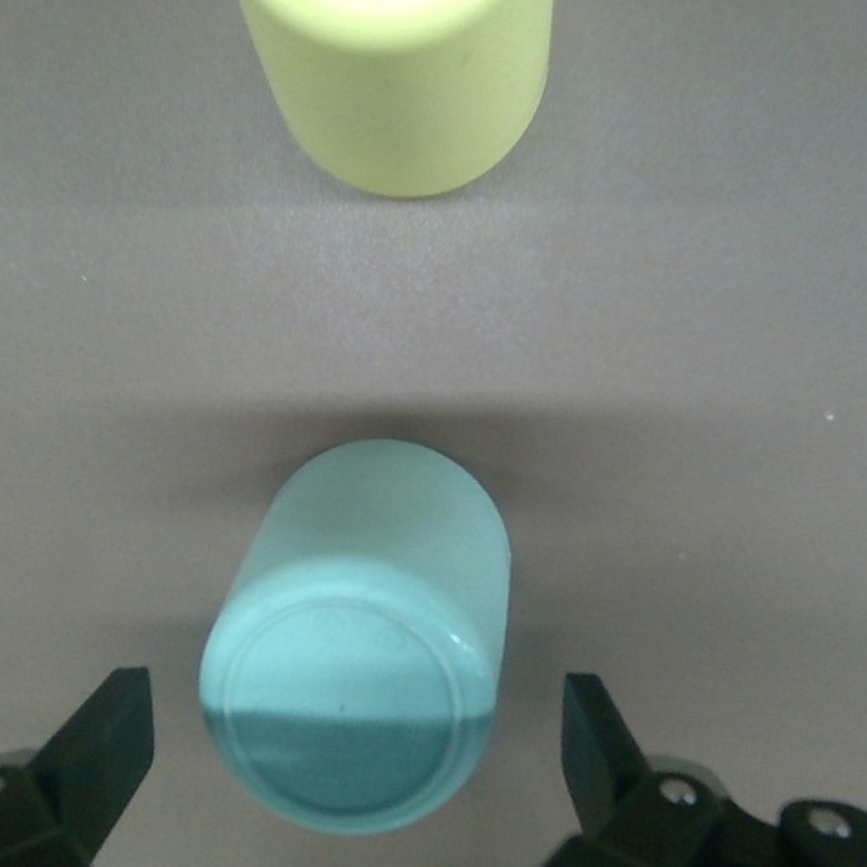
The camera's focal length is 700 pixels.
**Question:** What movement along the gripper's own three axes takes its tips to the yellow cup at (398, 82) (inches)?
**Answer:** Right by 0.3 in, up by 5.0 in, back by 0.8 in.

**Question:** Please find the distance between the grey-green cup at (362, 633) and the gripper's fingertips. (Unit: inches)
**Answer:** 2.0 in.

